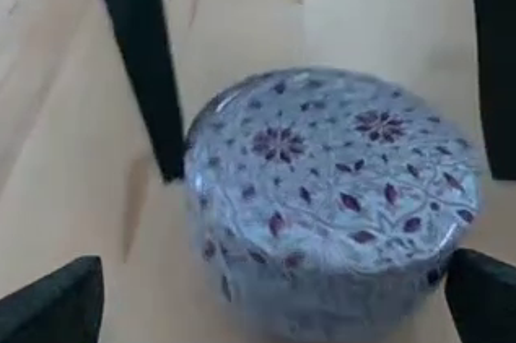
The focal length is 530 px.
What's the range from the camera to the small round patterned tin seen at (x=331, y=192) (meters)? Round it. It's 0.10 m away.
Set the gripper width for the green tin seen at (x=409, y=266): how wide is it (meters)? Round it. I can't see the green tin here.
